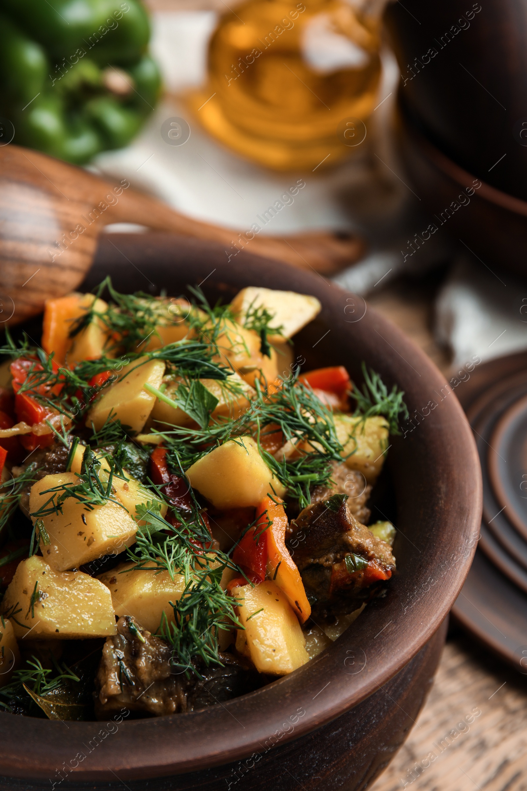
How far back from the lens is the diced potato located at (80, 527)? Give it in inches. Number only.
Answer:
12.4
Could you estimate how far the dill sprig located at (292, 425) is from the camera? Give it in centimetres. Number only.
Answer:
35.7
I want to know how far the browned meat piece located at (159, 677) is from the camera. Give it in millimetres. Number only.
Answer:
304
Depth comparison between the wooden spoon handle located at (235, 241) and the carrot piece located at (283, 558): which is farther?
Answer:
wooden spoon handle
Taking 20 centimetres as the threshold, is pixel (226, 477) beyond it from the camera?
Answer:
Yes
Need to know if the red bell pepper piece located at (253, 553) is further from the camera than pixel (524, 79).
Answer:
No
